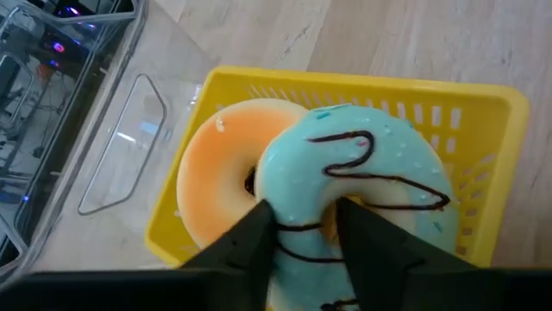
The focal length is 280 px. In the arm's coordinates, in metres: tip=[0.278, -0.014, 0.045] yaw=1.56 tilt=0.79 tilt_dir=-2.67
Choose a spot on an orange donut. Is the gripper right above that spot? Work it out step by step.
Orange donut: at (219, 173)
Going straight down, the gripper lands at: (304, 207)
Error right in the picture ≈ -0.039 m
Error up in the picture ≈ 0.019 m
Picture right, in the arm's axes = (cos(yaw), sin(yaw)) = (cos(1.56), sin(1.56)) = (0.011, 1.000)
Picture up, in the arm's axes = (-sin(yaw), cos(yaw)) = (-1.000, 0.011)
Move = error right * picture right + error up * picture up = -0.039 * (0.011, 1.000) + 0.019 * (-1.000, 0.011) = (-0.019, -0.039) m
Goal = tip + move = (0.278, -0.014) + (-0.019, -0.039) = (0.259, -0.053) m
Length of the move = sqrt((-0.019)^2 + (-0.039)^2) = 0.043 m
Lined up (within 0.02 m)? 0.043 >= 0.02, so no
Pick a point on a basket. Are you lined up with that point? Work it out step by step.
Basket: at (483, 95)
Going straight down, the gripper lands at: (304, 207)
Error right in the picture ≈ 0.066 m
Error up in the picture ≈ 0.033 m
Picture right, in the arm's axes = (cos(yaw), sin(yaw)) = (cos(1.56), sin(1.56)) = (0.011, 1.000)
Picture up, in the arm's axes = (-sin(yaw), cos(yaw)) = (-1.000, 0.011)
Move = error right * picture right + error up * picture up = 0.066 * (0.011, 1.000) + 0.033 * (-1.000, 0.011) = (-0.032, 0.066) m
Goal = tip + move = (0.278, -0.014) + (-0.032, 0.066) = (0.246, 0.052) m
Length of the move = sqrt((-0.032)^2 + 0.066^2) = 0.073 m
Lined up (within 0.02 m)? 0.073 >= 0.02, so no
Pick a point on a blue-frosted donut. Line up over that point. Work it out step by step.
Blue-frosted donut: at (362, 164)
Going straight down, the gripper lands at: (304, 207)
Error right in the picture ≈ 0.026 m
Error up in the picture ≈ 0.009 m
Picture right, in the arm's axes = (cos(yaw), sin(yaw)) = (cos(1.56), sin(1.56)) = (0.011, 1.000)
Picture up, in the arm's axes = (-sin(yaw), cos(yaw)) = (-1.000, 0.011)
Move = error right * picture right + error up * picture up = 0.026 * (0.011, 1.000) + 0.009 * (-1.000, 0.011) = (-0.009, 0.026) m
Goal = tip + move = (0.278, -0.014) + (-0.009, 0.026) = (0.269, 0.012) m
Length of the move = sqrt((-0.009)^2 + 0.026^2) = 0.028 m
Lined up already (within 0.02 m)? 0.028 >= 0.02, so no
